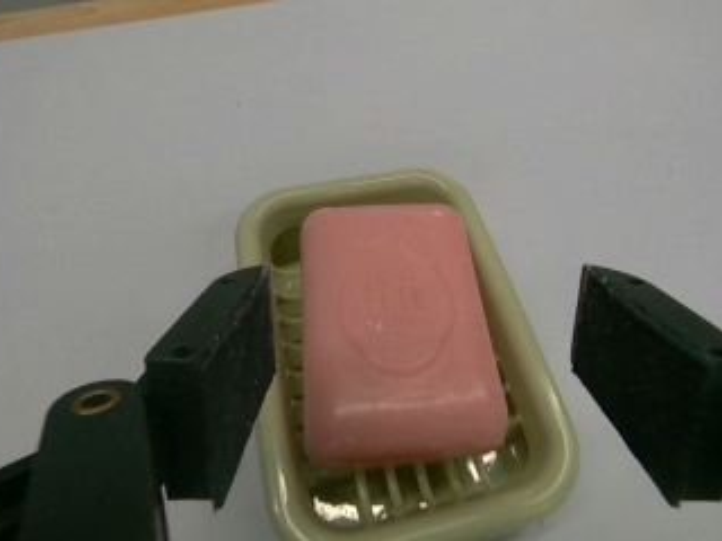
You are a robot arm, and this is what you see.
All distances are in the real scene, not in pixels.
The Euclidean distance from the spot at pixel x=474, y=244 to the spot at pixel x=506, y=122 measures 10.5 cm.
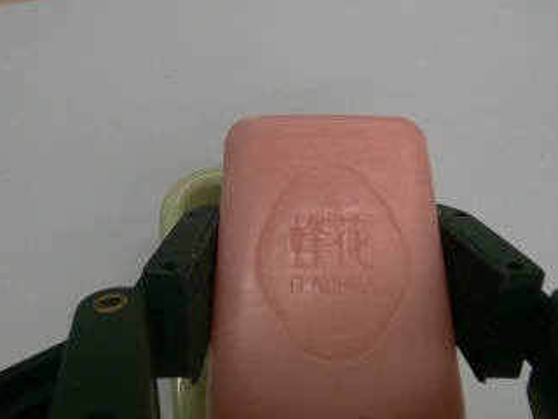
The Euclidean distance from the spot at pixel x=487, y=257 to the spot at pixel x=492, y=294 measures 0.7 cm.
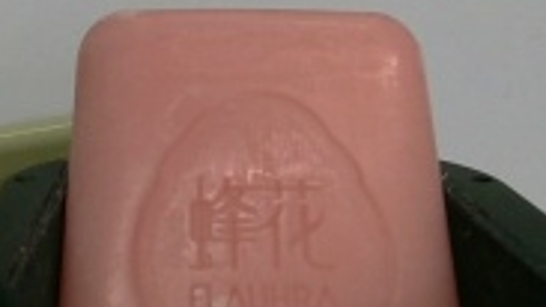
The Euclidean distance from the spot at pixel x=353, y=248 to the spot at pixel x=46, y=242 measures 3.8 cm.
